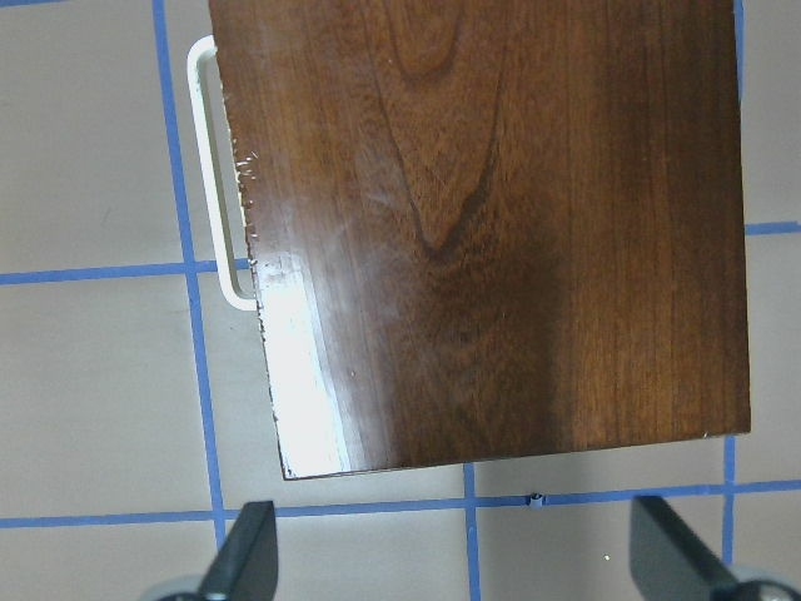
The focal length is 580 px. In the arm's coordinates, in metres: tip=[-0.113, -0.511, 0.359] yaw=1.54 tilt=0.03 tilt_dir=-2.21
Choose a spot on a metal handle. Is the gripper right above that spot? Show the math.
Metal handle: pixel (204, 49)
Spot straight below the gripper: (435, 382)
Offset right in the picture ≈ -0.134 m
Offset up in the picture ≈ 0.193 m
Picture right, in the arm's axes = (cos(yaw), sin(yaw)) = (cos(1.54), sin(1.54)) = (0.031, 1.000)
Picture up, in the arm's axes = (-sin(yaw), cos(yaw)) = (-1.000, 0.031)
Move = offset right × picture right + offset up × picture up = -0.134 × (0.031, 1.000) + 0.193 × (-1.000, 0.031) = (-0.197, -0.128) m
New position = tip + move = (-0.113, -0.511) + (-0.197, -0.128) = (-0.310, -0.639) m
Distance to move = √((-0.197)² + (-0.128)²) = 0.235 m
Lined up (within 0.02 m)? 0.235 ≥ 0.02, so no
